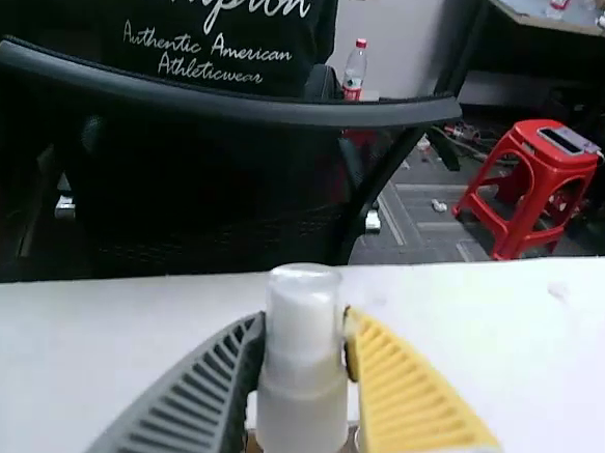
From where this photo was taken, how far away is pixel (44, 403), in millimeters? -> around 387mm
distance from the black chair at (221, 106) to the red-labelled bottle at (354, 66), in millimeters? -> around 1076mm
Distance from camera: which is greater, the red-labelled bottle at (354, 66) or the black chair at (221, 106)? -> the red-labelled bottle
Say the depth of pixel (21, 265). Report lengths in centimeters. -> around 130.4cm
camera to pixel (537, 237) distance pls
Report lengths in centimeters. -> around 171.1cm
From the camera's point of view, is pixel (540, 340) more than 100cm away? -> nope
